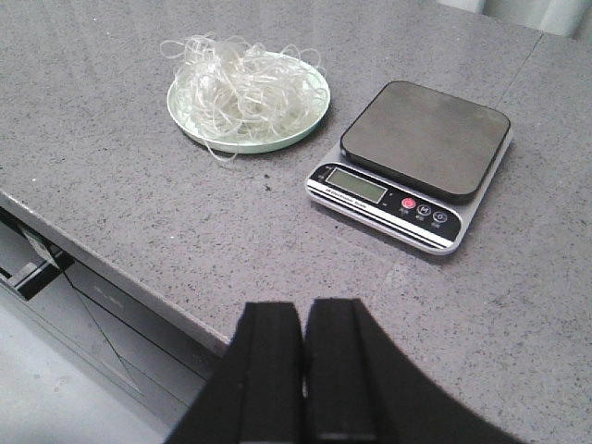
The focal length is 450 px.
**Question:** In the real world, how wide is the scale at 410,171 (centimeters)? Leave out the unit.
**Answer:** 14.0

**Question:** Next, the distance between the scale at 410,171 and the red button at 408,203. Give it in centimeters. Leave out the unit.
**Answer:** 3.0

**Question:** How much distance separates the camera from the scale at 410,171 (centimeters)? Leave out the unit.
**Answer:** 41.5

